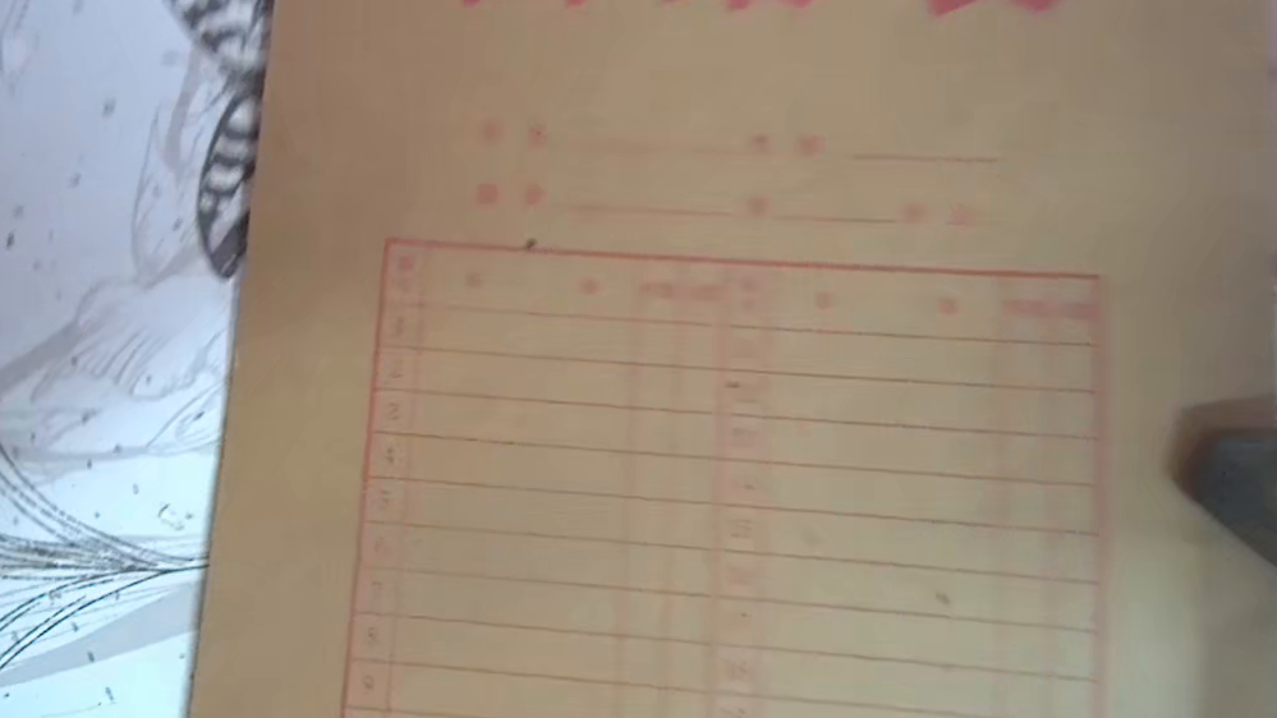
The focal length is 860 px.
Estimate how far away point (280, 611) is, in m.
0.207
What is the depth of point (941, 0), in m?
0.214
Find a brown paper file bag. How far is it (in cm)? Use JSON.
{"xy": [767, 198], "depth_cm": 21.2}
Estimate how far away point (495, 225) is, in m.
0.217
